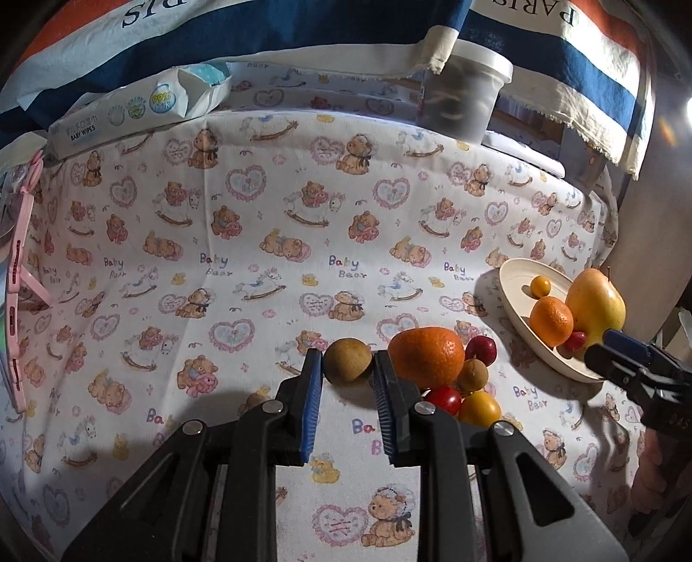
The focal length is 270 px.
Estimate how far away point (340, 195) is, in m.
0.228
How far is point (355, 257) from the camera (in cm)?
27.2
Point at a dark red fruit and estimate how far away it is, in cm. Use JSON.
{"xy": [480, 349], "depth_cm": 18.0}
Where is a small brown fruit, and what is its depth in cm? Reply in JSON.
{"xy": [472, 375], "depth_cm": 16.4}
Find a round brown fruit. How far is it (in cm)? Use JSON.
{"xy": [347, 361], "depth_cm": 11.0}
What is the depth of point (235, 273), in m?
0.244
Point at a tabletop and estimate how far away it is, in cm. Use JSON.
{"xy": [268, 225], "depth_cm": 23.5}
